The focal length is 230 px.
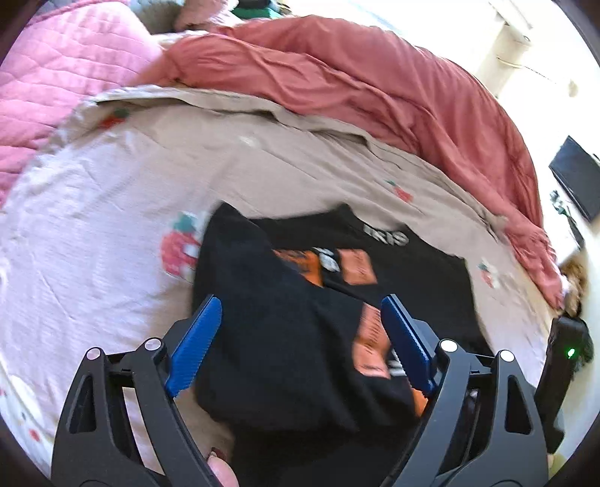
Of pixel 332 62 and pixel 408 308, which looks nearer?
pixel 408 308

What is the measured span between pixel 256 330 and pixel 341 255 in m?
0.140

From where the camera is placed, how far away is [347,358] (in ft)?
0.538

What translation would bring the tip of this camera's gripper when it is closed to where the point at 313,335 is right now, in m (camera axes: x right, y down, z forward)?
(0.011, 0.038, 0.031)

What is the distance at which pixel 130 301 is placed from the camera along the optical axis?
0.152 metres

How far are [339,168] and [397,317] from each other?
340mm

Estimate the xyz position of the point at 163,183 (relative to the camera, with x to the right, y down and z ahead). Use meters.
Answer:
(-0.165, -0.067, 0.240)

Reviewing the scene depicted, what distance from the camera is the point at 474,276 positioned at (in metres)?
0.372

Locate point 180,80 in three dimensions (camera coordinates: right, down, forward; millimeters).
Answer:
(-312, -417, 441)

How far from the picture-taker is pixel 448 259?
34.6 cm

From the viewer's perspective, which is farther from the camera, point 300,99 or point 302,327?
point 300,99

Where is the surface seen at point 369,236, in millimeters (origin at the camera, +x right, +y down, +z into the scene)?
(95, -4, 304)

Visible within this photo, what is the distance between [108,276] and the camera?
0.153 m

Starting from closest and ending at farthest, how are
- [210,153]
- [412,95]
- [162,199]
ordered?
[162,199] < [210,153] < [412,95]

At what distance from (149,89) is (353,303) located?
45.6 cm

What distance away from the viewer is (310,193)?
0.324m

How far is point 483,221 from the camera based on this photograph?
58.9 centimetres

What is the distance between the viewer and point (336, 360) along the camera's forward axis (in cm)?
16.0

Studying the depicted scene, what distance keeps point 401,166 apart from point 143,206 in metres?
0.550

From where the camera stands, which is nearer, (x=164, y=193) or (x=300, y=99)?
(x=164, y=193)

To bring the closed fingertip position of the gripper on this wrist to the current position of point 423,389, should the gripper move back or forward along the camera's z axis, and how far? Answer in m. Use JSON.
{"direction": "back", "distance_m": 0.072}

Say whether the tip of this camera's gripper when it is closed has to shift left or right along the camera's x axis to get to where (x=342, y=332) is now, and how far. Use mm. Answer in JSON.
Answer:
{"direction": "right", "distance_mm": 36}

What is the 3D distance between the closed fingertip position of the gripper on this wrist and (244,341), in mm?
52

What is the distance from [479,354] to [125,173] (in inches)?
22.30

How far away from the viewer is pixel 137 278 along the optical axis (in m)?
0.167

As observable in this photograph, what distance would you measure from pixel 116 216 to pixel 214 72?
1.367ft

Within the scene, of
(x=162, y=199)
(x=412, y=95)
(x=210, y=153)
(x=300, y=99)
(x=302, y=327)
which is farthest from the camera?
(x=412, y=95)
